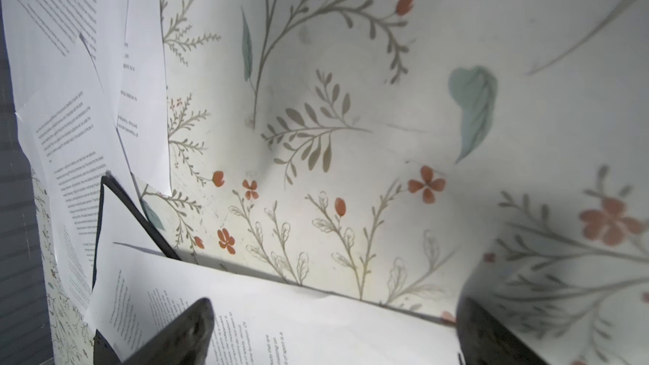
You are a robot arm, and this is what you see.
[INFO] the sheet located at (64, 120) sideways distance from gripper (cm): left by 25.8
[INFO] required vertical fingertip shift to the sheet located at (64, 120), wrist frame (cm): up by 2.5
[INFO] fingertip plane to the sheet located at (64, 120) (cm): 17.1
